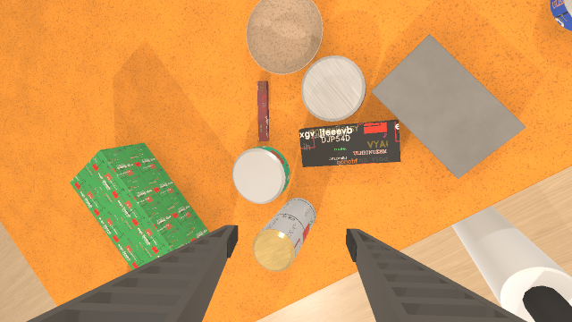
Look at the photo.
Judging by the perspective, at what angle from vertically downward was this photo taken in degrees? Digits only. 19
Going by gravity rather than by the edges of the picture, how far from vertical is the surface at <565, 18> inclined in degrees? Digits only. 0
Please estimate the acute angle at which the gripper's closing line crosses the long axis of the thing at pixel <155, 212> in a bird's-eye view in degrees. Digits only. 50
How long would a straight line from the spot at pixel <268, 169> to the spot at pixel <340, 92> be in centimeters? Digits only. 15
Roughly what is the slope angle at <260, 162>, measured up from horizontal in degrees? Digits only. 0
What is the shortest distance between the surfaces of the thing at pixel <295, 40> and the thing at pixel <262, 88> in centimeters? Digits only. 2
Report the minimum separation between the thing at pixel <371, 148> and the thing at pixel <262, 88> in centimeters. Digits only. 5
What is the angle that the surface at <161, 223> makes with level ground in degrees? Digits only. 90
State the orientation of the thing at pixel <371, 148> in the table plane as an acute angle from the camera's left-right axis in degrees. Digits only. 6
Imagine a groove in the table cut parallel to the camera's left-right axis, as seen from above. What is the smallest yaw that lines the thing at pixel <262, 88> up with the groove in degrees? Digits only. 90
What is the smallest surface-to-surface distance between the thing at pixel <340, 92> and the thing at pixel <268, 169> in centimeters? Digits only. 8
